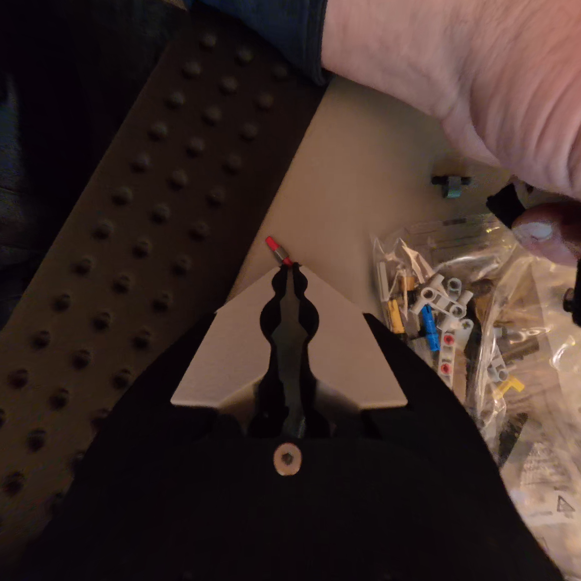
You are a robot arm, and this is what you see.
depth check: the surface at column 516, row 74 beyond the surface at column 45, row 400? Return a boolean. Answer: False
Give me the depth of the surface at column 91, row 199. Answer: 13.7 cm.
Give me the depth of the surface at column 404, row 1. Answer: 9.5 cm.
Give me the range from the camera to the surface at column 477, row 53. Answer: 8.3 cm.
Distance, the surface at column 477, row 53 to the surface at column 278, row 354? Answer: 15.5 cm.
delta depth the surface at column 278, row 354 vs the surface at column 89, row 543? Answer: 11.0 cm.
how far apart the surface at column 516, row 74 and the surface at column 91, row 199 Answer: 19.1 cm.
